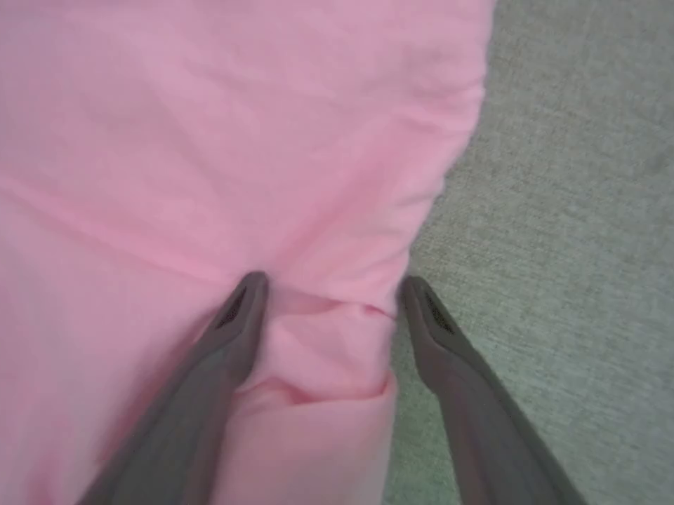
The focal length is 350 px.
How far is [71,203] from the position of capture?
102 mm

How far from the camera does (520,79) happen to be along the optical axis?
104 mm

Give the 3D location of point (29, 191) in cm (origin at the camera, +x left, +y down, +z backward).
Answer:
(9.4, -1.9, -9.9)

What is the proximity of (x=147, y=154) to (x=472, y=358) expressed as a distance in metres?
0.10

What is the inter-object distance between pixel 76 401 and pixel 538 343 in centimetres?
13.4

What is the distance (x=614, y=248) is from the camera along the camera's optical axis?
10.0 cm

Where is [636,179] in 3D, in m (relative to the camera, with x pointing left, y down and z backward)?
(-0.086, -0.021, -0.101)

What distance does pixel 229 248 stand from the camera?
0.345ft

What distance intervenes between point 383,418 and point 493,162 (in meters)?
0.08

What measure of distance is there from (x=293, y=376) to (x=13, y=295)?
88 millimetres

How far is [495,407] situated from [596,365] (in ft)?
0.17

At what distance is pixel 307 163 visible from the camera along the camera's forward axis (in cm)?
10.3

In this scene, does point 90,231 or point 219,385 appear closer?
point 219,385

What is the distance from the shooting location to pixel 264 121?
0.10 metres

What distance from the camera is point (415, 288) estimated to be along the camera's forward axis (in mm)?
95

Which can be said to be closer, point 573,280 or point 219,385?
point 219,385

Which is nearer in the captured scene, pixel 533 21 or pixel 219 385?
pixel 219 385

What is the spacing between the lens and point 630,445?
0.10 meters

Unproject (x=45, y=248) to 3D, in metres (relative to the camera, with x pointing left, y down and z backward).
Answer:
(0.090, -0.001, -0.101)

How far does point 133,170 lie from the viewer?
0.10m

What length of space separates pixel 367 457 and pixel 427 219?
6.7cm
